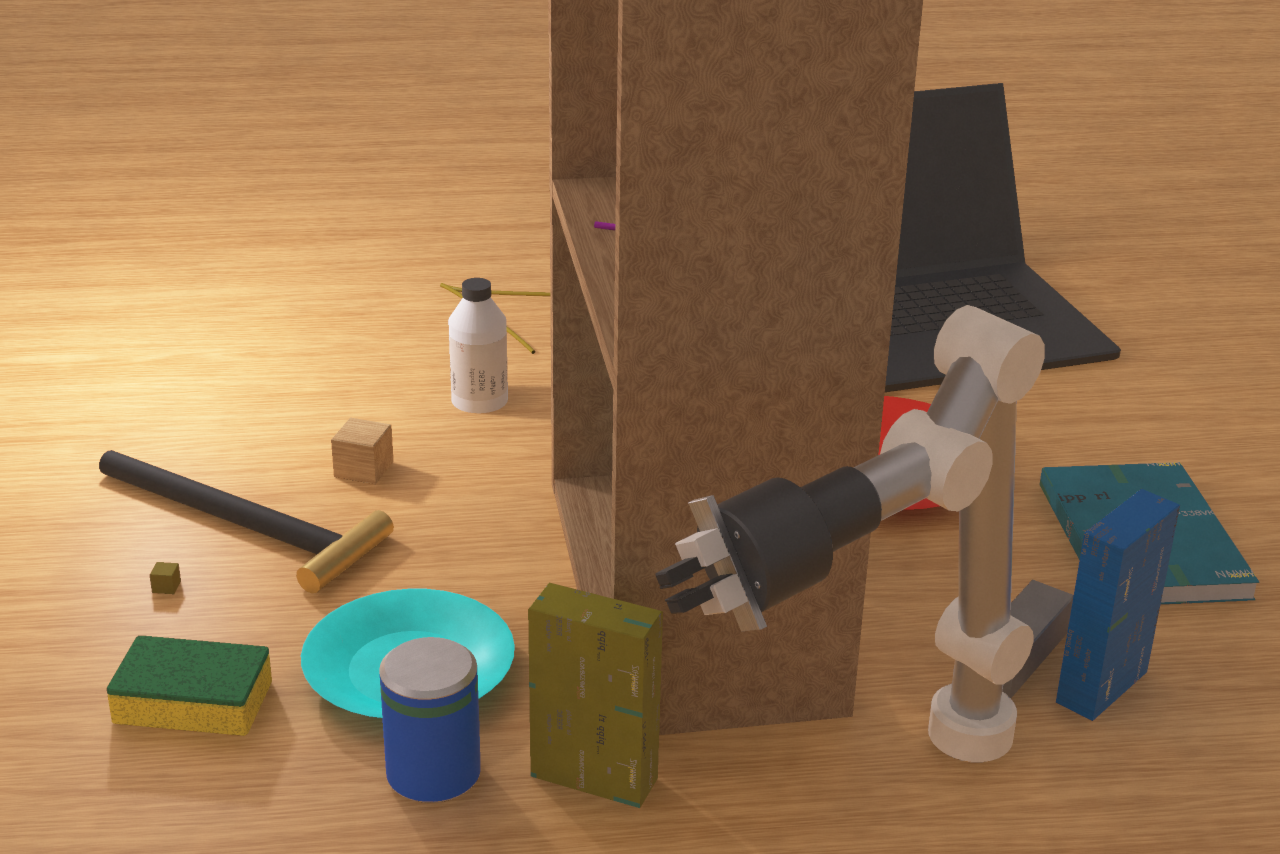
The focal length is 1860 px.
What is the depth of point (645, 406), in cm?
135.1
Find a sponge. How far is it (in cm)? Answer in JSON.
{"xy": [190, 685], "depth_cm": 149.7}
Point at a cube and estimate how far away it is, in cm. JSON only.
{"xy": [362, 450], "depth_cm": 181.2}
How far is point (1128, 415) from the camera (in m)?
1.975
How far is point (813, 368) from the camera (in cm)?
135.8
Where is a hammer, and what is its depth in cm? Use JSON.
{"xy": [259, 518], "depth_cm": 173.5}
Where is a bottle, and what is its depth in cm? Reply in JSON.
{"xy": [478, 350], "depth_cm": 191.5}
